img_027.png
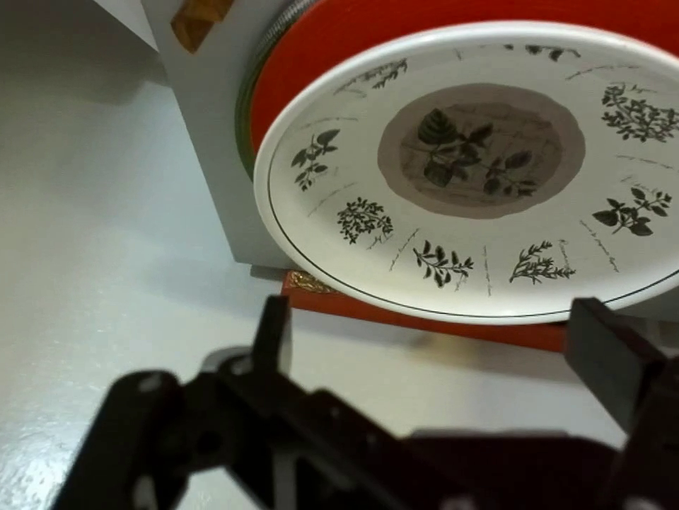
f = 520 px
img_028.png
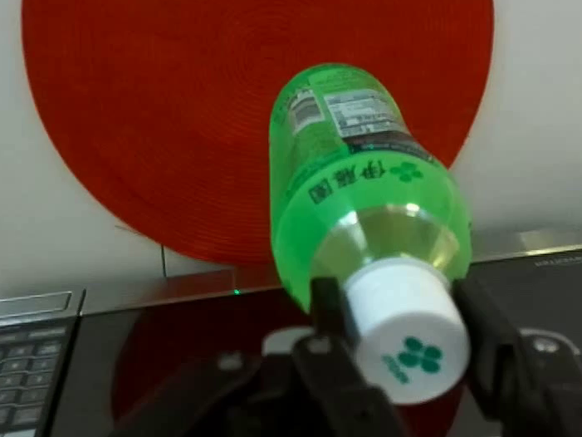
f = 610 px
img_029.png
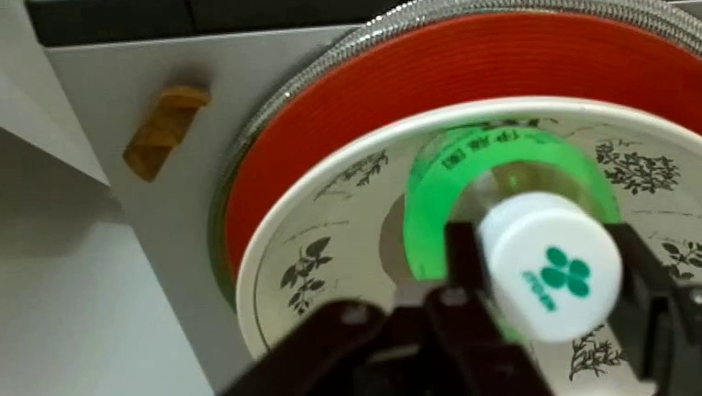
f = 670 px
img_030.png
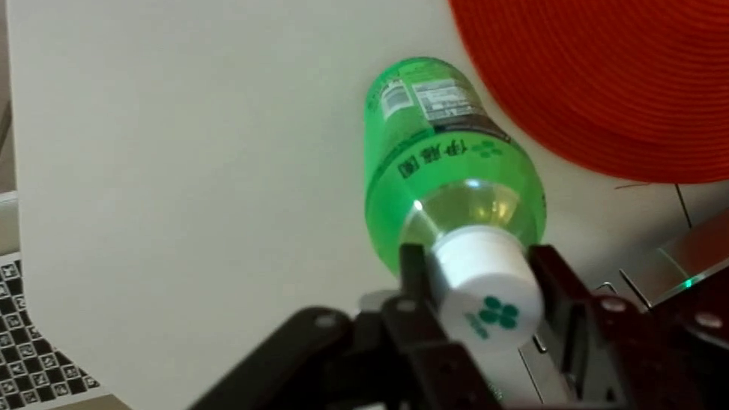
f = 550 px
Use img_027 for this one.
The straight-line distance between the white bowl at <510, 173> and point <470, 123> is 63 mm.
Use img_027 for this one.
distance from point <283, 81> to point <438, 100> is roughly 110 mm
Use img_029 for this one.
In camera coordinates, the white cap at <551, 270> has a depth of 150 mm.
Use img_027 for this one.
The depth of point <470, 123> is 373 mm.
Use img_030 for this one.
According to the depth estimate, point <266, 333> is 424 mm from the camera.
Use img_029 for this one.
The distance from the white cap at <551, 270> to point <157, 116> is 294 mm.
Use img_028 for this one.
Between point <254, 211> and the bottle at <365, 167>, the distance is 353 mm.
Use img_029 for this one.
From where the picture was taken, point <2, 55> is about 759 mm away.
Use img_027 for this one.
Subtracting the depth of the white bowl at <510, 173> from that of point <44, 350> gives 242 mm.
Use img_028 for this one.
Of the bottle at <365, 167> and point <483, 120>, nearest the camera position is the bottle at <365, 167>.
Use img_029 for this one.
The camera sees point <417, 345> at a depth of 118 mm.
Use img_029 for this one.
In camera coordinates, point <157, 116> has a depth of 392 mm.
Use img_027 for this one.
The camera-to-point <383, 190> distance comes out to 452 mm.
